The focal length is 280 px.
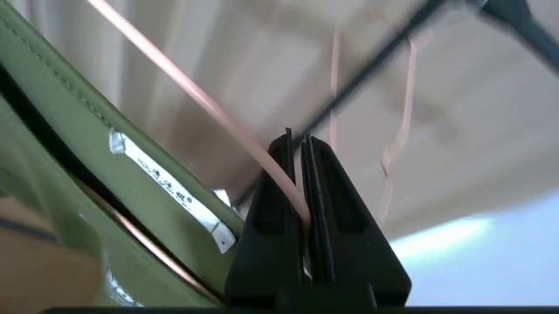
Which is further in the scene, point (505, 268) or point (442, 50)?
point (505, 268)

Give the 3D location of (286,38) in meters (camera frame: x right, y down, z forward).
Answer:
(0.011, -0.243, 0.576)

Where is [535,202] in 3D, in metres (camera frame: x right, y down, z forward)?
(0.668, 0.118, 0.737)

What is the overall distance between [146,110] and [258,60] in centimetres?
39.7

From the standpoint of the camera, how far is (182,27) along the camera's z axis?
1.895 feet

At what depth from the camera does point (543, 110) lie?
0.620 meters

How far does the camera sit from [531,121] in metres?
0.644

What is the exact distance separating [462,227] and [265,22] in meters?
0.854

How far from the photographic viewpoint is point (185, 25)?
22.64 inches

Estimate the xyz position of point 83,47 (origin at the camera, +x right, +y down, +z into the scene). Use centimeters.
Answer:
(-48.3, -27.0, 68.1)

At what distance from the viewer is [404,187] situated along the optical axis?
3.013 feet

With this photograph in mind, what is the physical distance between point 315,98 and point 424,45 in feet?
0.841

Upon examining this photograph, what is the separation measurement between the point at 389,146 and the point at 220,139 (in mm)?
499

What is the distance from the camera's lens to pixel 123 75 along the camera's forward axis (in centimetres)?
72.8

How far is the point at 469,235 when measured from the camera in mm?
872

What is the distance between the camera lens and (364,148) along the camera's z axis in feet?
2.739

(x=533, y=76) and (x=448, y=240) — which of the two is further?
(x=448, y=240)

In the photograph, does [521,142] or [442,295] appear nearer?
[521,142]

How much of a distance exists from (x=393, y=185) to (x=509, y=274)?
1.266ft

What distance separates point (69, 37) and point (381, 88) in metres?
0.751

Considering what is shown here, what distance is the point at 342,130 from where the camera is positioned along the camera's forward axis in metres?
0.782
